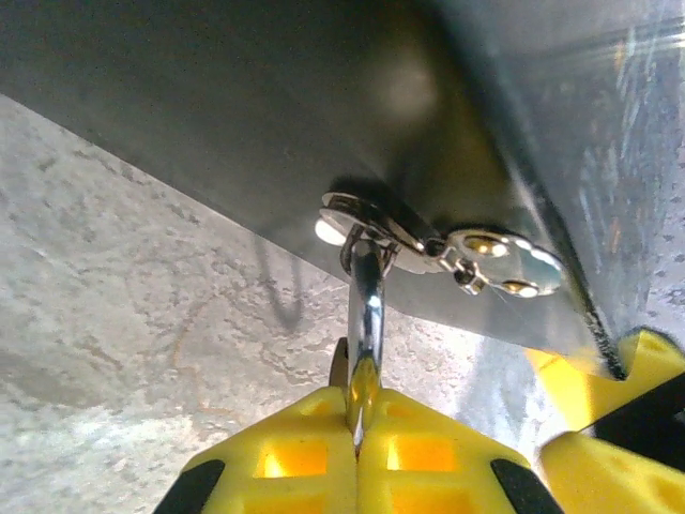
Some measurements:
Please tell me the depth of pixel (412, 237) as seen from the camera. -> Maybe 8.2 cm.
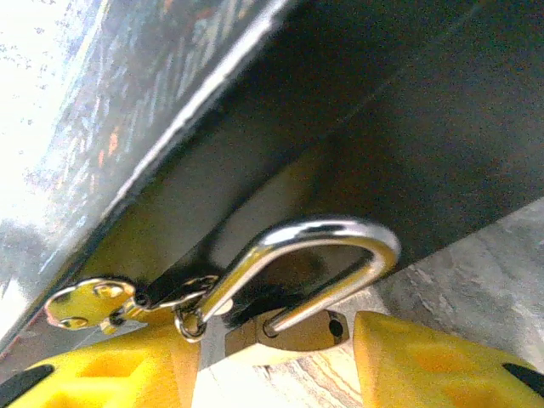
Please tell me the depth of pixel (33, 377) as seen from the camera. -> Maybe 6.1 cm.
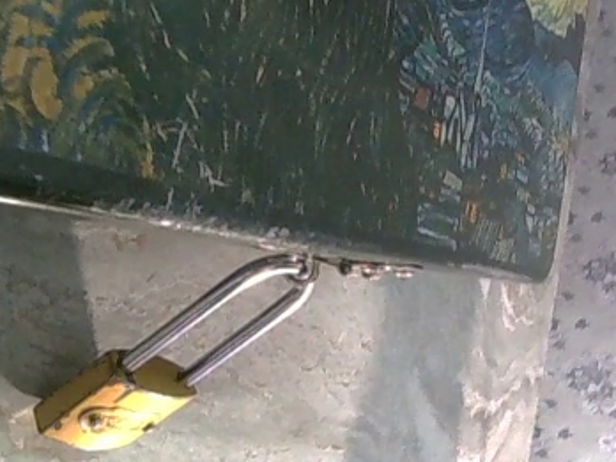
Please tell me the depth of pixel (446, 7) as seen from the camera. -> Maybe 14.1 cm.
